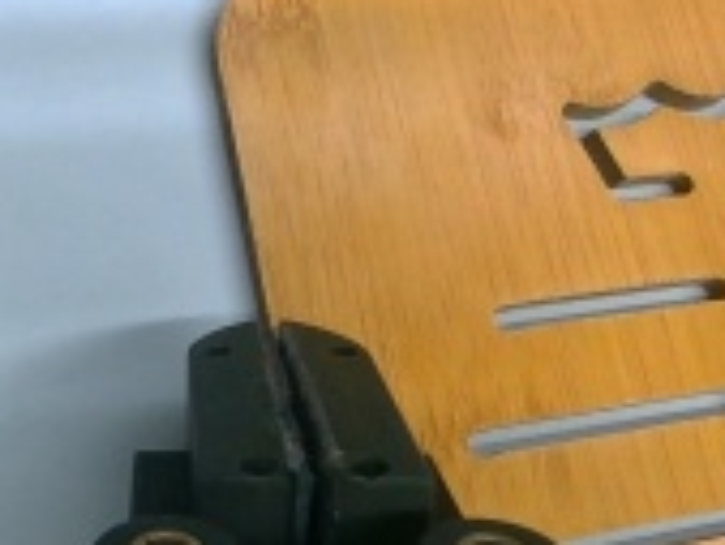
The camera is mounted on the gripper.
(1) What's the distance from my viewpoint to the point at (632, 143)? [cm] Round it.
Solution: About 15 centimetres
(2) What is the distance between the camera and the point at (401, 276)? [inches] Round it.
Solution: About 5 inches
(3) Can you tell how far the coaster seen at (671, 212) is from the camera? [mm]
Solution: About 144 millimetres
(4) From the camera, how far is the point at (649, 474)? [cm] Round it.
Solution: About 13 centimetres
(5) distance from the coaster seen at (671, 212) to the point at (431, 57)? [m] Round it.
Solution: About 0.04 metres
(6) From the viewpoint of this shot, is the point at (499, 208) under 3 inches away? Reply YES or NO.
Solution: NO
